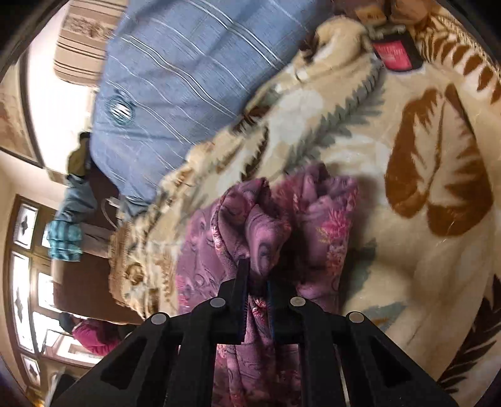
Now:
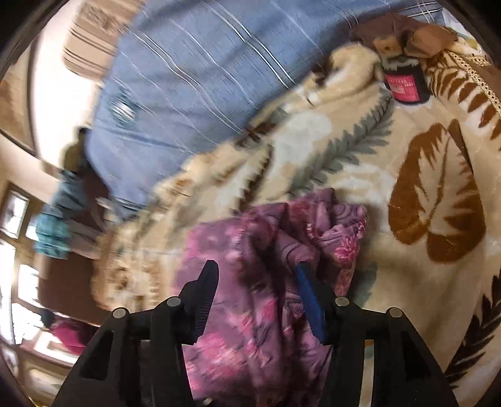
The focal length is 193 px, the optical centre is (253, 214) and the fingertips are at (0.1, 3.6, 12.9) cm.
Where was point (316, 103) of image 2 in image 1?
[306, 80]
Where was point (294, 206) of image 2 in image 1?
[284, 183]
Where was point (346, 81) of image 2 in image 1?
[333, 55]
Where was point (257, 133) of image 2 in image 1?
[252, 117]
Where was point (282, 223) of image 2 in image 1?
[259, 198]
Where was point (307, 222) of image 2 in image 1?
[293, 197]
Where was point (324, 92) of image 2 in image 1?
[313, 69]
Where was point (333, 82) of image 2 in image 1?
[321, 57]
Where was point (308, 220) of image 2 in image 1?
[295, 194]
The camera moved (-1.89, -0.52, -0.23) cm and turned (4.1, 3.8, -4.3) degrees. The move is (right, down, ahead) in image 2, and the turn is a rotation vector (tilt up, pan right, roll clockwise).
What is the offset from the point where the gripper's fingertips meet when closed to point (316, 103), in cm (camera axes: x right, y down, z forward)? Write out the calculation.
Same point in image 1: (306, 80)
Lens distortion: too large to triangulate
Depth ≈ 23.5 cm
Right of the camera ≈ 9.1 cm
Down from the camera ≈ -16.0 cm
From the fingertips = (right, down, depth) − fingertips = (9.1, -16.0, 23.5) − (0.1, 3.6, 12.9) = (9.0, -19.6, 10.6) cm
Between the fingers? no
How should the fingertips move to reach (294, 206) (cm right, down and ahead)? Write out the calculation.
Same point in image 1: (284, 183)
Lens distortion: small
Without the rotation = (284, 183) rotated by (-4.1, -3.8, 4.3) degrees = (272, 199)
Parallax in x = 272 − 294 = -22 px
Pixels from centre = 272 − 253 = 19 px
Depth = (focal length × move right − pixels from centre × move ahead) / parallax = (193 × (-1.89) − 19 × (-0.23)) / (-22) = (-364.77 − (-4.37)) / (-22) = -360.4 / (-22) = 16.4 cm
Right of the camera = (x − centre x) × depth / focal length = (294 − 253) × 16.4 / 193 = 3.5 cm
Down from the camera = (y − centre y) × depth / focal length = (206 − 214) × 16.4 / 193 = -0.7 cm
From the fingertips = (right, down, depth) − fingertips = (3.5, -0.7, 16.4) − (0.1, 3.6, 12.9) = (3.4, -4.3, 3.5) cm
Between the fingers? no
